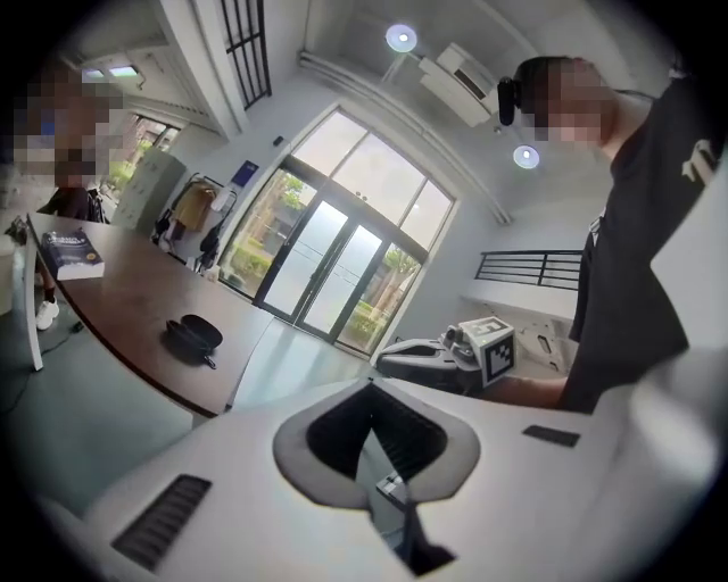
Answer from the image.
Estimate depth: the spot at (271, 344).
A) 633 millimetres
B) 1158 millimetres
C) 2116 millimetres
C)

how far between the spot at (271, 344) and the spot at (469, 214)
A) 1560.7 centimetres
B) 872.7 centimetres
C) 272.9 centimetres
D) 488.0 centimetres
D)

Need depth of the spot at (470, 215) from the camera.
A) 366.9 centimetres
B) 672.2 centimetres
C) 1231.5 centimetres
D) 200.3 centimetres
A)

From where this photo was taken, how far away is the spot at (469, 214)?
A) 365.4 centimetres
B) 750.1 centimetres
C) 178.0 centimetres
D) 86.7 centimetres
A)

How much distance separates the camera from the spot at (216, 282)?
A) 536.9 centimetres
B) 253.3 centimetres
B)

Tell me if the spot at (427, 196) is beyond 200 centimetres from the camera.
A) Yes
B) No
A)

